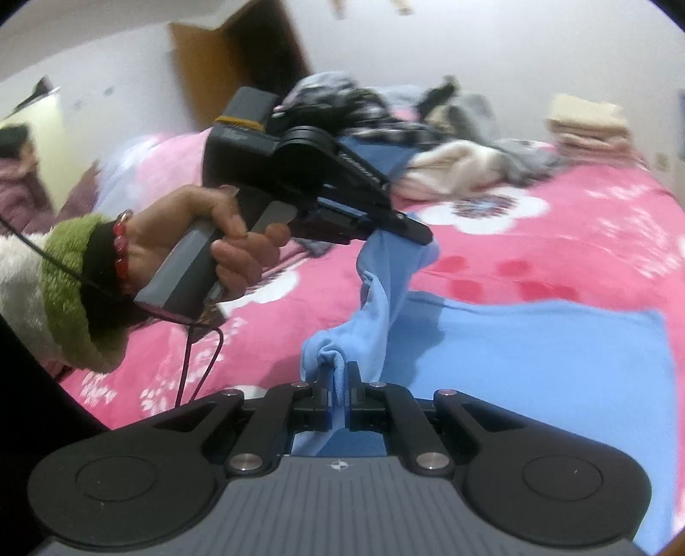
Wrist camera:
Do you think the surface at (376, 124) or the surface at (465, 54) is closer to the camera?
the surface at (376, 124)
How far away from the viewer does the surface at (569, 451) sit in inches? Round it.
approx. 2 in
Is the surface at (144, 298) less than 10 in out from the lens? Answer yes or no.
yes
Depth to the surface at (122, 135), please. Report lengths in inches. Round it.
approx. 62 in
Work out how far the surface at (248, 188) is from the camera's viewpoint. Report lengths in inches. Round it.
approx. 8 in
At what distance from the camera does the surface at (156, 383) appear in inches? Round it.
approx. 15 in
